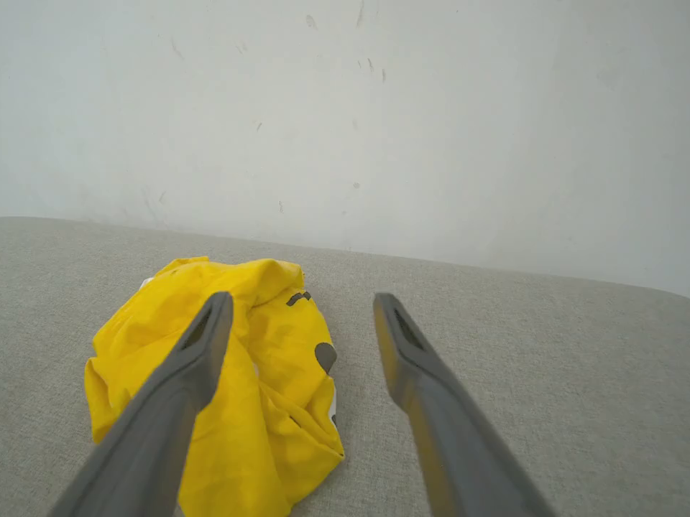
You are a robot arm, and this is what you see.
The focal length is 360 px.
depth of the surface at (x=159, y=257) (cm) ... 39.7
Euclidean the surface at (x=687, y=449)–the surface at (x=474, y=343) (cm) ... 14.1
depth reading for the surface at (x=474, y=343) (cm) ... 30.7
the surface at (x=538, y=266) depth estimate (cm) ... 58.6
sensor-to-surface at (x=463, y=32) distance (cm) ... 44.2
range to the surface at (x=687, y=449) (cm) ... 23.9
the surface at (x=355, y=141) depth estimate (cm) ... 52.5
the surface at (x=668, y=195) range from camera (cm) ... 50.6
